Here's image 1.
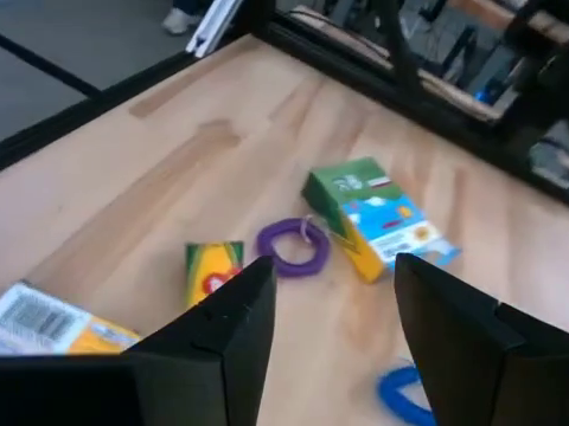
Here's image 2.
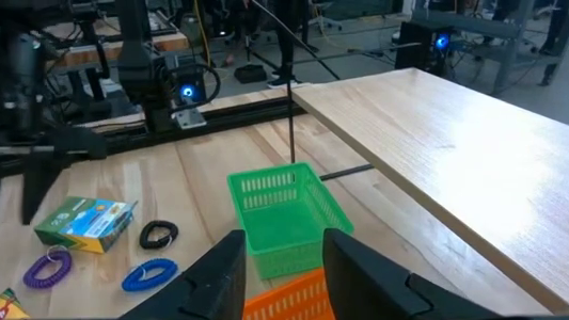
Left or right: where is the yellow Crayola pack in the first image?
right
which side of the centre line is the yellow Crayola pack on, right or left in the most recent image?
left
